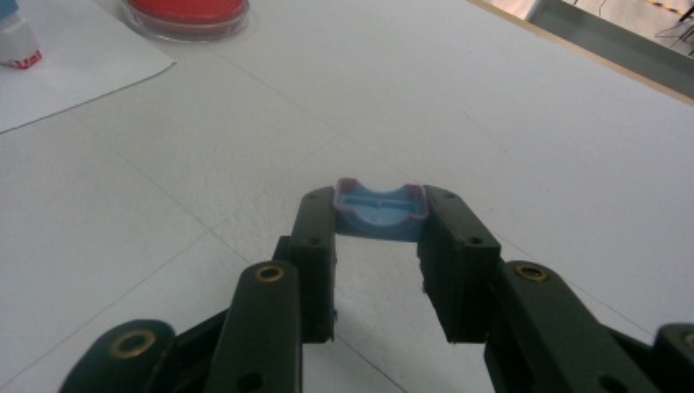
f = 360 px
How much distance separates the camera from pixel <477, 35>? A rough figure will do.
around 34 centimetres
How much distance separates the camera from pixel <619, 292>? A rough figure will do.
around 17 centimetres
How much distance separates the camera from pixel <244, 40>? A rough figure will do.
around 24 centimetres
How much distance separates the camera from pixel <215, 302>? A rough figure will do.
around 13 centimetres
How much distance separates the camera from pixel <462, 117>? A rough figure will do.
around 24 centimetres
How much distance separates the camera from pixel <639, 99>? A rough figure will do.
around 34 centimetres
